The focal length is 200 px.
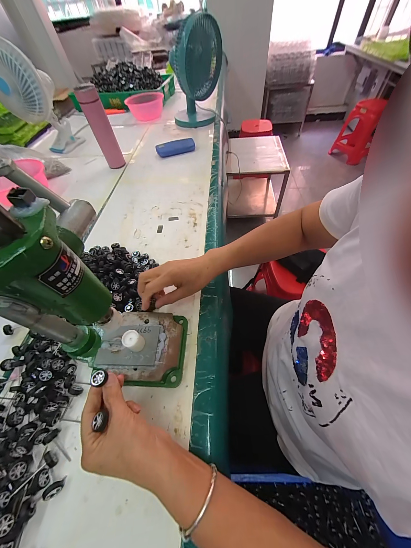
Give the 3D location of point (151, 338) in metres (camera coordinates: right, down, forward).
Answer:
(-0.088, 0.104, 0.318)

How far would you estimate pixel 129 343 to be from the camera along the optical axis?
285 millimetres

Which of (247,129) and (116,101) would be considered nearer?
(116,101)

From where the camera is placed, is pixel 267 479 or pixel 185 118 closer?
pixel 267 479

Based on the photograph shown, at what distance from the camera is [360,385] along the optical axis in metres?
0.181

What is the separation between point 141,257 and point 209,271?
191 mm

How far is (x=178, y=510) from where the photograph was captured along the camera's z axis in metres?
0.191

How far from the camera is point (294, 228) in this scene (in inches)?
14.51

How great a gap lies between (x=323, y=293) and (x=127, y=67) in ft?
5.024

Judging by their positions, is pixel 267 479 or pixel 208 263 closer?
pixel 208 263

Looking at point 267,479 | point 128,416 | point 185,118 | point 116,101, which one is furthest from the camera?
point 116,101

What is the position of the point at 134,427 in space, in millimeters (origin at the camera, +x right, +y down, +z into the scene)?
(-78, 169, 216)

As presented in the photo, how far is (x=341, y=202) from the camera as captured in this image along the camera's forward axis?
267 mm

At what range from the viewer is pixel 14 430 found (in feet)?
0.932

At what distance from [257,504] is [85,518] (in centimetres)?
20.9

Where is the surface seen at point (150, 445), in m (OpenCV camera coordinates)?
(-0.059, 0.184, 0.210)

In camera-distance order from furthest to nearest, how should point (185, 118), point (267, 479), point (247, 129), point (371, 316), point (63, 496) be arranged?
point (247, 129), point (185, 118), point (267, 479), point (63, 496), point (371, 316)

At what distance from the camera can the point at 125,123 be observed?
1.006 m

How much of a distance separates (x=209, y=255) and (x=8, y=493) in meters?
0.409

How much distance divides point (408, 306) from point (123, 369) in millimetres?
355

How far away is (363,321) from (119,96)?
57.59 inches

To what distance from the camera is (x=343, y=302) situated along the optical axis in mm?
217

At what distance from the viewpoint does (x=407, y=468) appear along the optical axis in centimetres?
13.9
